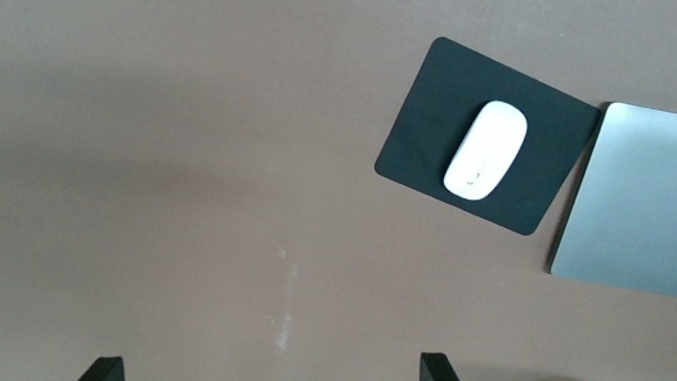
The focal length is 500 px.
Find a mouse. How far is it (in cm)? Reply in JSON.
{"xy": [484, 148], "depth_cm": 52.8}
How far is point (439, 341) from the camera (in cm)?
63.2
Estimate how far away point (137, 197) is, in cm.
57.5
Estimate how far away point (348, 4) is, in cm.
51.2
